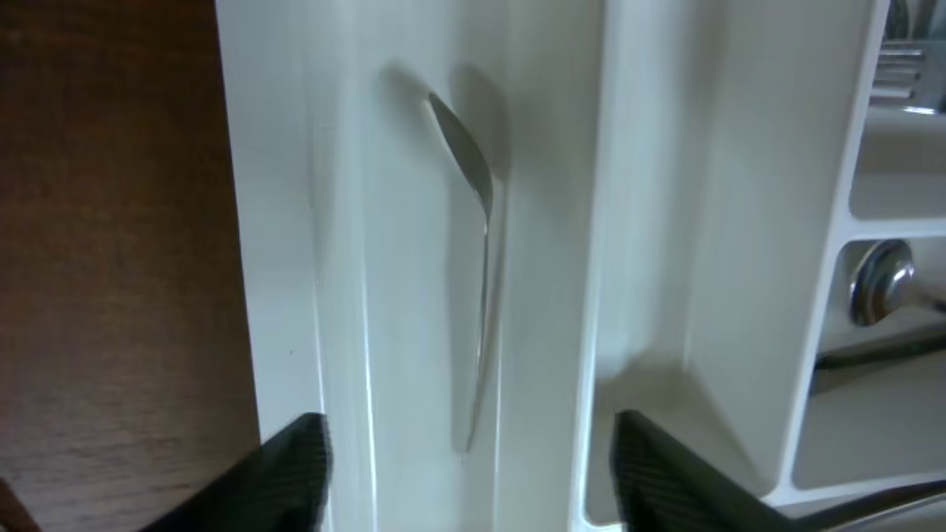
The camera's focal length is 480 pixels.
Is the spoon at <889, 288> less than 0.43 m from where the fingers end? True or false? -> true
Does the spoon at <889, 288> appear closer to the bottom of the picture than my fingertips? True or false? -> false
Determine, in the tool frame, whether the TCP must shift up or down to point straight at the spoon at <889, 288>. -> down
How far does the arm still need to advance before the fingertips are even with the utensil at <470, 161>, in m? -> 0.092 m
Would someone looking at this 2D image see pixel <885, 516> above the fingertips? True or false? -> false
